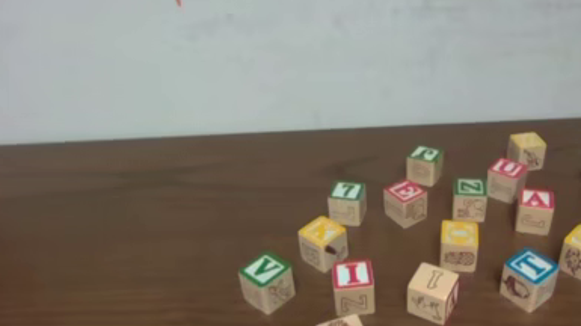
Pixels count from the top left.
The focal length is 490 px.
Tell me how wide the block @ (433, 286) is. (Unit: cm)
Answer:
Looks like 3.8 cm.
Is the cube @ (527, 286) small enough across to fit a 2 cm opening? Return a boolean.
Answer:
False
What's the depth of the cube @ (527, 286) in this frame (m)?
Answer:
Its depth is about 0.359 m.
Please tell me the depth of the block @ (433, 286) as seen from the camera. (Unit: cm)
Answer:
35.7 cm.
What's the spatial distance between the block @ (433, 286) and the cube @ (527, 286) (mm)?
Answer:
roughly 69 mm
